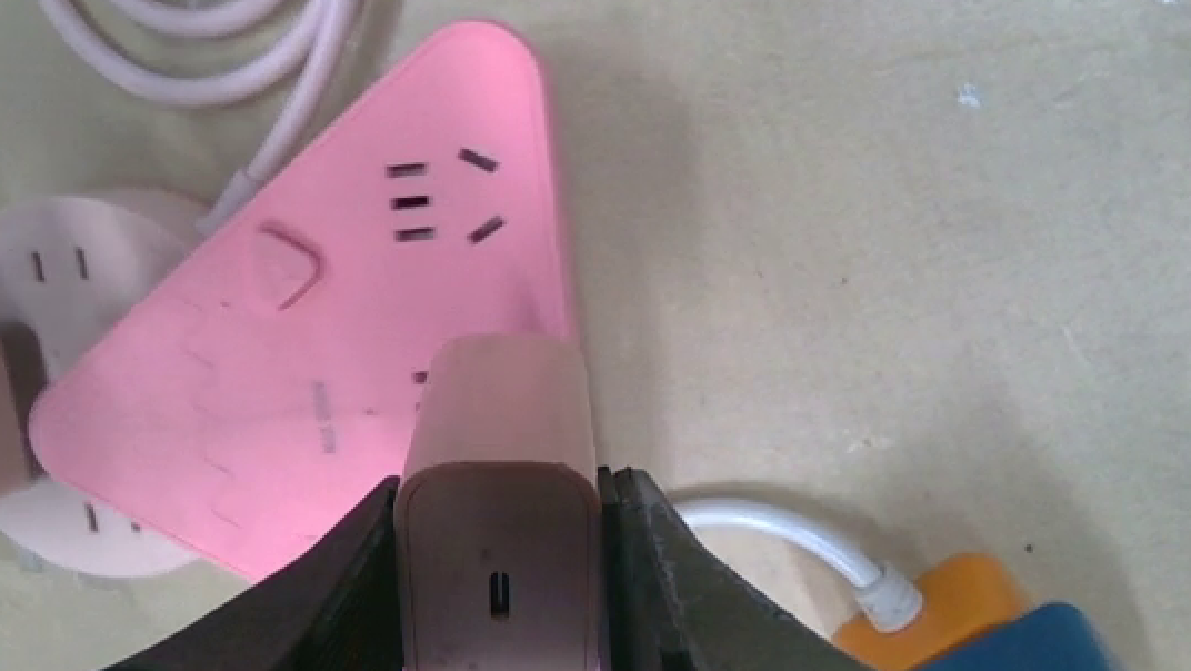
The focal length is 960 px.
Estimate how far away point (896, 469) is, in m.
0.23
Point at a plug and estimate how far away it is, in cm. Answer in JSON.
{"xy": [496, 505], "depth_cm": 12.0}
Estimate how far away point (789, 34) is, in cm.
21.6
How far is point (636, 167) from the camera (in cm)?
22.9
